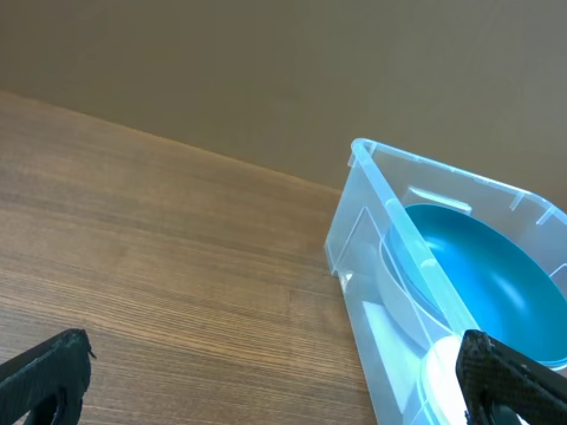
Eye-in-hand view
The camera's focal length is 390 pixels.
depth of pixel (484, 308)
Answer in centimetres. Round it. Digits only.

43

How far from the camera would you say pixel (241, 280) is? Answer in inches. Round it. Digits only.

15

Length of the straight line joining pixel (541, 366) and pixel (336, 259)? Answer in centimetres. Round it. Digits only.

36

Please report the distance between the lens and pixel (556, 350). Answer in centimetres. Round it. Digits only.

35

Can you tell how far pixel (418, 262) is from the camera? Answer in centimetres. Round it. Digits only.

25

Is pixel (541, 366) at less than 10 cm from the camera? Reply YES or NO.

YES.

